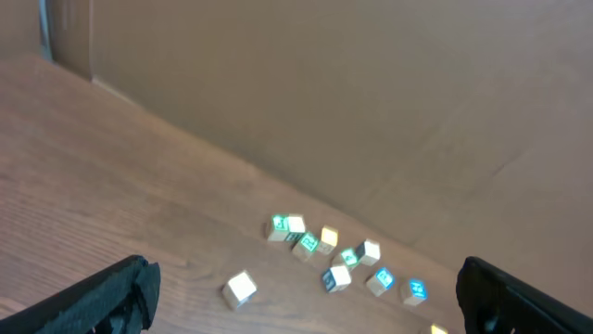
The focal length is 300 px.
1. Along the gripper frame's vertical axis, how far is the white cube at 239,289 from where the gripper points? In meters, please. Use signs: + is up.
-0.25
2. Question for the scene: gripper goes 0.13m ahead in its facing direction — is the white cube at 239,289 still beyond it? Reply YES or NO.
YES
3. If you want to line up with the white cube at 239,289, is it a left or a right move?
left
